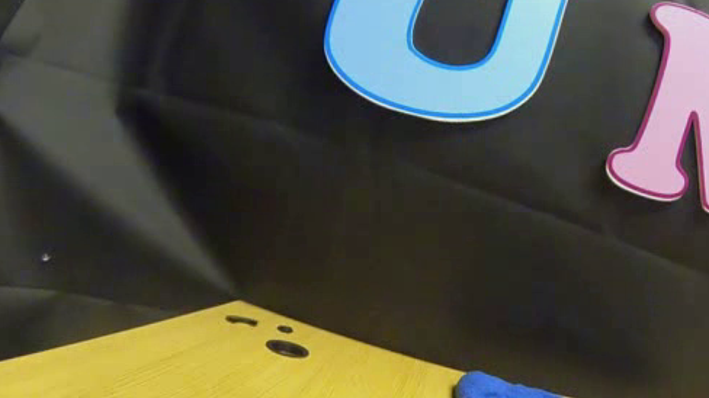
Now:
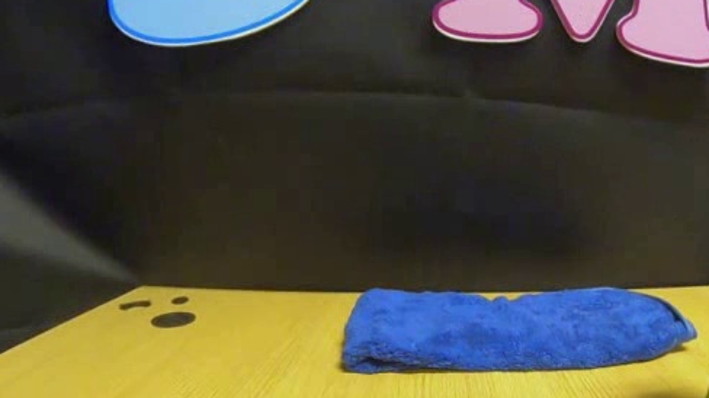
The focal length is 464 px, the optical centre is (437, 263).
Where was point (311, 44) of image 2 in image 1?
[500, 148]
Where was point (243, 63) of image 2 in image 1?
[434, 143]
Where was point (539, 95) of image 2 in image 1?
[661, 247]
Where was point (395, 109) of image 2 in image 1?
[549, 227]
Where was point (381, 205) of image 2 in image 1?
[505, 301]
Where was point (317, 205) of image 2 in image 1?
[450, 286]
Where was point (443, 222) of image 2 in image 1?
[549, 329]
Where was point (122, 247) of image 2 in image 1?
[234, 260]
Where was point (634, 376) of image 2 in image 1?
out of view
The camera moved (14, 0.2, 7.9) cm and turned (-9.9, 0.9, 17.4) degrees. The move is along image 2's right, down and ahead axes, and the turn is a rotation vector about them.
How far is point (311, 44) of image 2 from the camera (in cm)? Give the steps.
Same point in image 1: (500, 148)
Lens distortion: too large to triangulate
Estimated depth ≈ 44.0 cm
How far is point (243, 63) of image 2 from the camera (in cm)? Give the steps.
Same point in image 1: (434, 143)
Lens distortion: too large to triangulate
Estimated depth ≈ 44.2 cm
